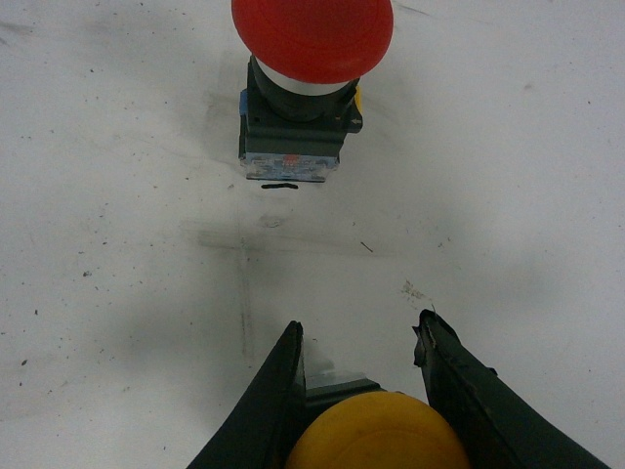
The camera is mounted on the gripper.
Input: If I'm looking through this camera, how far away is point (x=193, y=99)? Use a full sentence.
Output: The range from the camera to point (x=193, y=99) is 16.1 cm.
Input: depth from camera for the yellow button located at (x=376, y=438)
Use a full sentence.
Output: Relative to the camera, the yellow button located at (x=376, y=438) sits at a depth of 6.8 cm.
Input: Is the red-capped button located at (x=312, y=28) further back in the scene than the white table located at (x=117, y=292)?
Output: no
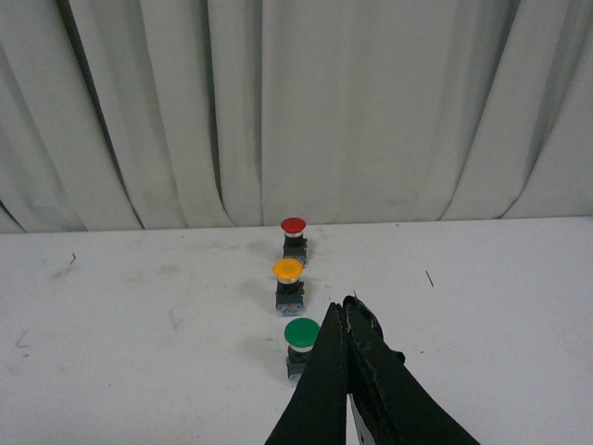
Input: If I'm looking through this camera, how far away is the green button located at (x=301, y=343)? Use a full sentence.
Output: The range from the camera to the green button located at (x=301, y=343) is 37.3 cm.
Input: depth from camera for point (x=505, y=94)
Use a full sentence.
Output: Relative to the camera, point (x=505, y=94) sits at a depth of 53.7 cm.
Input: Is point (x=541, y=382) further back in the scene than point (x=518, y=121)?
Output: no
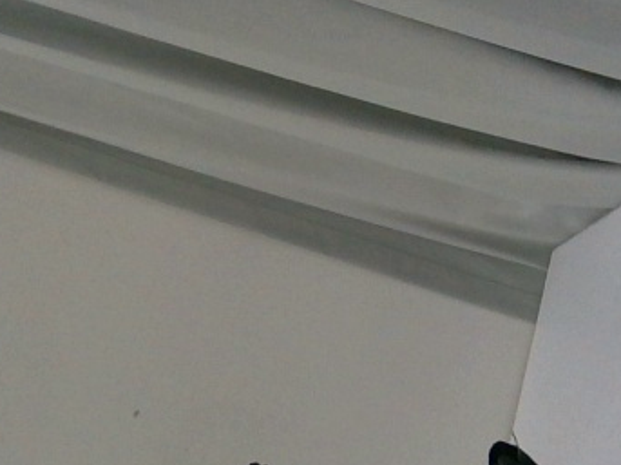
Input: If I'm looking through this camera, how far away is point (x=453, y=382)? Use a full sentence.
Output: The range from the camera to point (x=453, y=382) is 85.6 cm.
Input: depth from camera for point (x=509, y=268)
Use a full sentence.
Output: Relative to the camera, point (x=509, y=268) sits at a depth of 89.9 cm.
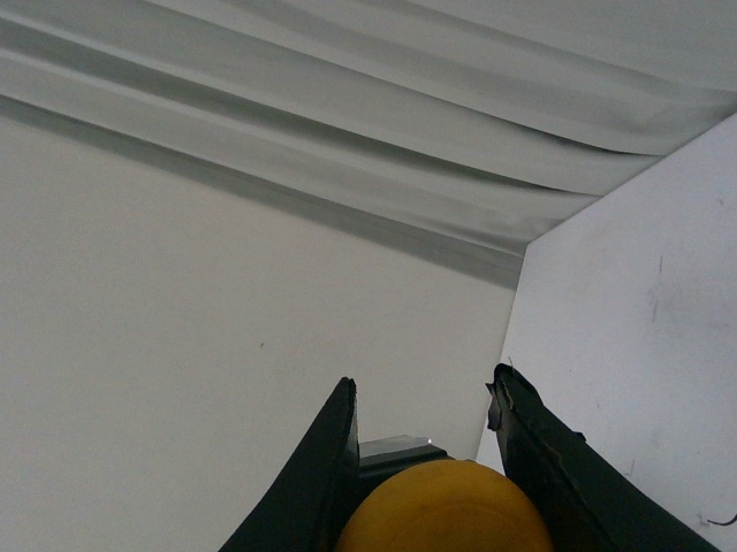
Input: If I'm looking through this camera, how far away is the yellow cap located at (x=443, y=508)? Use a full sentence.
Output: The range from the camera to the yellow cap located at (x=443, y=508) is 6.9 cm.
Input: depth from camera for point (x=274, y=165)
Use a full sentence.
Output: Relative to the camera, point (x=274, y=165) sits at a depth of 75.5 cm.
